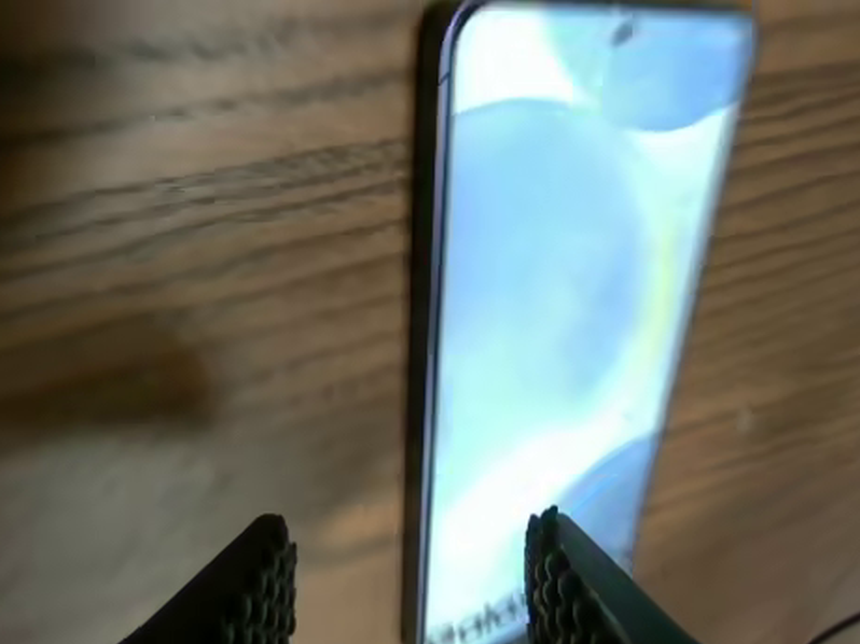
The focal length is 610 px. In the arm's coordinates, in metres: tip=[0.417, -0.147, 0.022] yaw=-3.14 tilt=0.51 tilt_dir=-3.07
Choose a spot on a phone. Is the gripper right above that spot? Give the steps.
Phone: at (582, 90)
Where the gripper would land: (312, 445)
Error right in the picture ≈ 0.050 m
Error up in the picture ≈ 0.065 m
Picture right, in the arm's axes = (cos(yaw), sin(yaw)) = (cos(-3.14), sin(-3.14)) = (-1.000, -0.002)
Picture up, in the arm's axes = (-sin(yaw), cos(yaw)) = (0.002, -1.000)
Move = error right * picture right + error up * picture up = 0.050 * (-1.000, -0.002) + 0.065 * (0.002, -1.000) = (-0.050, -0.065) m
Goal = tip + move = (0.417, -0.147) + (-0.050, -0.065) = (0.367, -0.212) m
Length of the move = sqrt((-0.050)^2 + (-0.065)^2) = 0.082 m
Lined up (within 0.02 m)? 0.082 >= 0.02, so no
